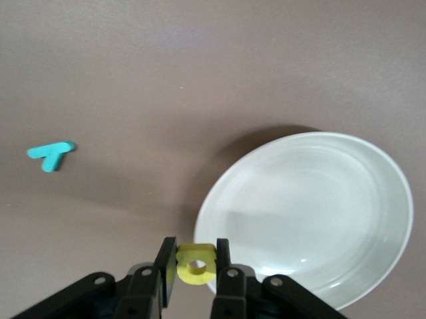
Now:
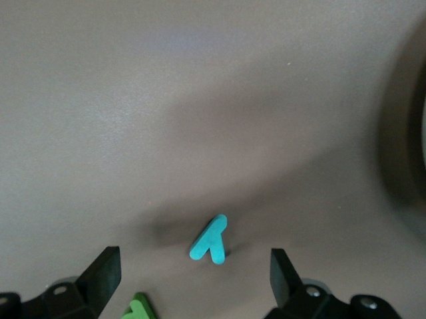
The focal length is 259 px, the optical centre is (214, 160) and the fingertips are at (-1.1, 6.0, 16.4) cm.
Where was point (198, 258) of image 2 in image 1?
[32, 157]
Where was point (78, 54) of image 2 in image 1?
out of view
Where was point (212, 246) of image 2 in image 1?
[48, 156]
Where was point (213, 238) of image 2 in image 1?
[53, 152]
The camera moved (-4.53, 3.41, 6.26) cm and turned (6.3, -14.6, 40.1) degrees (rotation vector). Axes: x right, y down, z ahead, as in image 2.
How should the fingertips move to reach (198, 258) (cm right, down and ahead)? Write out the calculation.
In image 1: (32, 157)
Lens distortion: small
Corrected for the turn = (32, 157) rotated by (-6.3, 14.6, -40.1) degrees = (154, 269)
Parallax in x = 154 - 198 = -44 px
Pixels from centre = 154 - 214 = -60 px
Depth = (focal length × move right - pixels from centre × move ahead) / parallax = (259 × (-4.53) - (-60) × 6.26) / (-44) = (-1173.27 - (-375.6)) / (-44) = -797.67 / (-44) = 18.1 cm
Right of the camera = (x - centre x) × depth / focal length = (198 - 214) × 18.1 / 259 = -1.1 cm
Down from the camera = (y - centre y) × depth / focal length = (258 - 160) × 18.1 / 259 = 6.8 cm
Offset = (right, down, depth) - fingertips = (-1.1, 6.8, 18.1) - (-1.1, 6.0, 16.4) = (0.0, 0.8, 1.7) cm
Between the fingers? no
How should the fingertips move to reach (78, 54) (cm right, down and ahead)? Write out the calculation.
In image 1: out of view, so can't triangulate
Estimated depth ≈ 15.3 cm
Right of the camera = (x - centre x) × depth / focal length = (78 - 214) × 15.3 / 259 = -8.0 cm
Down from the camera = (y - centre y) × depth / focal length = (54 - 160) × 15.3 / 259 = -6.3 cm
Offset = (right, down, depth) - fingertips = (-8.0, -6.3, 15.3) - (-1.1, 6.0, 16.4) = (-6.9, -12.3, -1.1) cm
Between the fingers? no
